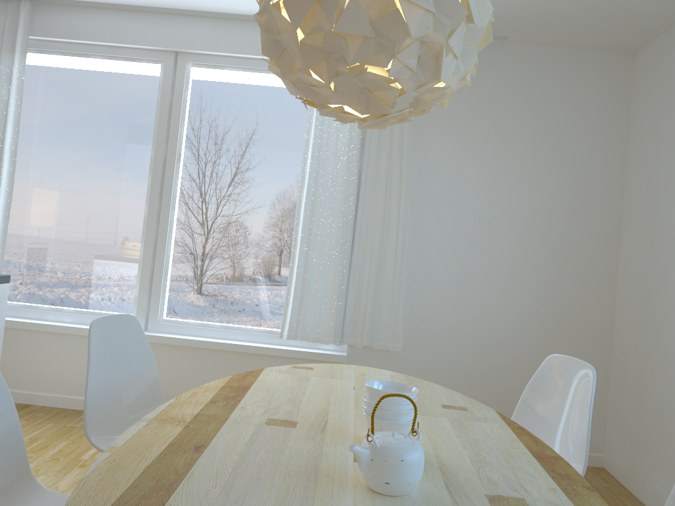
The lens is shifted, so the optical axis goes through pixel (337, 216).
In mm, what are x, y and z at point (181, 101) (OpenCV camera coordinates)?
(-1068, -784, 3997)

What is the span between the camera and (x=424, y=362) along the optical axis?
380cm

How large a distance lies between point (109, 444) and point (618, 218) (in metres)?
3.26

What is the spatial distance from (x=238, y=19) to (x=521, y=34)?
1.87 m

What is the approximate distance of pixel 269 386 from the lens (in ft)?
6.89

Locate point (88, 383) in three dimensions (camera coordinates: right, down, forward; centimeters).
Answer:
(-89, 60, 208)

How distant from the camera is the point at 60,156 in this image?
404cm

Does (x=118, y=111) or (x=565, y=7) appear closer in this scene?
(x=565, y=7)

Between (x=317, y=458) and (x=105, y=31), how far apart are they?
349cm

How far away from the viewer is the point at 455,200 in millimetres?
3844

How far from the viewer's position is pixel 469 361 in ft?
12.4

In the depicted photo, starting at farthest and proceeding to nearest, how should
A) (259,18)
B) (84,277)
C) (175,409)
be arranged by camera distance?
(84,277), (175,409), (259,18)

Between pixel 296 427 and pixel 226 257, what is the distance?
2.40 metres

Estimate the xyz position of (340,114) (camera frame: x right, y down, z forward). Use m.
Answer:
(0.01, -0.26, 1.50)

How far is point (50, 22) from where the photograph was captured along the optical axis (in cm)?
399

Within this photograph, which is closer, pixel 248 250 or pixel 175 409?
pixel 175 409

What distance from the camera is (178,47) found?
13.0 ft

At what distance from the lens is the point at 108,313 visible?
3.96m

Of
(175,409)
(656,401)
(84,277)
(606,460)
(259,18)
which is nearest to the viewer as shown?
(259,18)

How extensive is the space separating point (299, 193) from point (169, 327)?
1260mm

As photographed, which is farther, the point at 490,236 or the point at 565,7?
the point at 490,236

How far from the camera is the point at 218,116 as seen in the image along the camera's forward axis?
4016 mm

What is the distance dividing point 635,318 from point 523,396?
1.45 metres
